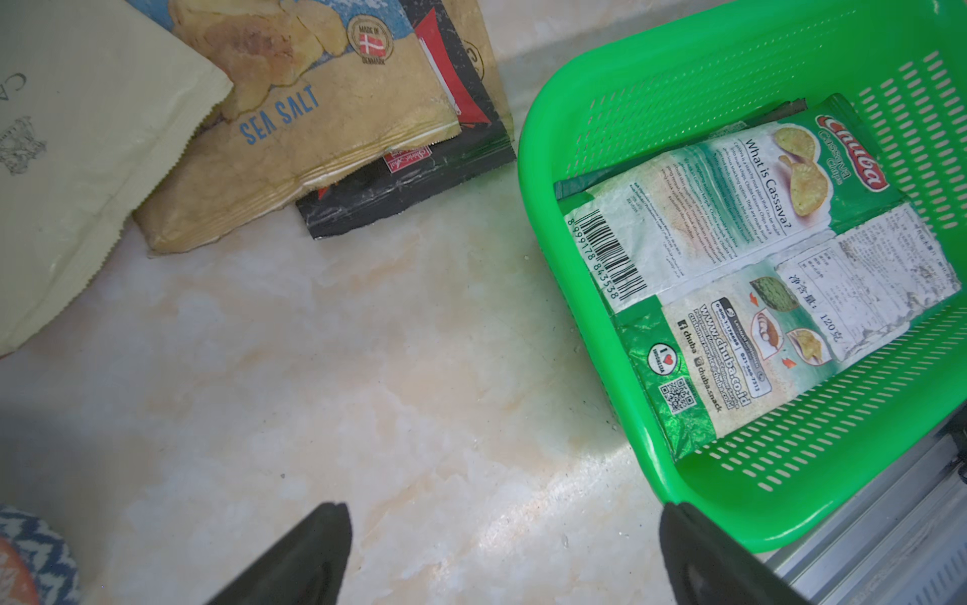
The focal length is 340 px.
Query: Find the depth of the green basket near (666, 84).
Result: 20.6 centimetres
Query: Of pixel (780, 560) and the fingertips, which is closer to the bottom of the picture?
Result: pixel (780, 560)
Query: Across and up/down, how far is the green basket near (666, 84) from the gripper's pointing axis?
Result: right 10.5 centimetres; up 11.5 centimetres
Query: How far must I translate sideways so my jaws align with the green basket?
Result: right 10.5 centimetres
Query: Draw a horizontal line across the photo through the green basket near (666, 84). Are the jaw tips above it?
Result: no
